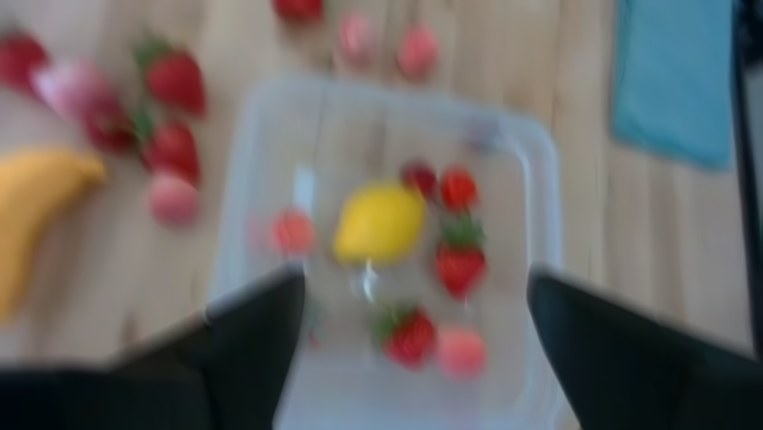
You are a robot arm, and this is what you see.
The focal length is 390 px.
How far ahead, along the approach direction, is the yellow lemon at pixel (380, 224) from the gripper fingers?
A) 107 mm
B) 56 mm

A

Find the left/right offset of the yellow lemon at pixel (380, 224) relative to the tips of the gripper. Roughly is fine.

13 mm left

